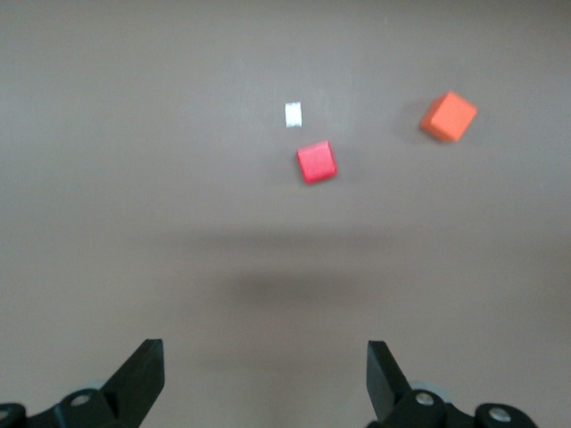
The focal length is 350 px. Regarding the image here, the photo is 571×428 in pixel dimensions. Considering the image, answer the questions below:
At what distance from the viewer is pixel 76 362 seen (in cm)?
61.0

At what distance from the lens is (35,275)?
585mm

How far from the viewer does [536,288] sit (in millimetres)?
576

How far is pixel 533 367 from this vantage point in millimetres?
598

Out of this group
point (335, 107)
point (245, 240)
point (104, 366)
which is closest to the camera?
point (335, 107)

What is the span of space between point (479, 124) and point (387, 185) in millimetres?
170

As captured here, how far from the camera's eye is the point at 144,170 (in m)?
0.55

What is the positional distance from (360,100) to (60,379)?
0.71 metres

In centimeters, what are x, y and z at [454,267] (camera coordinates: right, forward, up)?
(27.7, 57.2, -8.2)

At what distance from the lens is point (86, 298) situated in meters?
0.59

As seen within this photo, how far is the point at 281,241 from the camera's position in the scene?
0.57m

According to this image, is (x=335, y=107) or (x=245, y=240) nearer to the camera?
(x=335, y=107)

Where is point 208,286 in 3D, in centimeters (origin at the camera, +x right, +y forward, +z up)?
(-13.5, 58.4, -11.6)

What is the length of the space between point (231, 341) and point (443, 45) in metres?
0.59

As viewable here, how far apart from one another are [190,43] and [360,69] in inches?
10.31

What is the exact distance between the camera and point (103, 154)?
1.806 feet
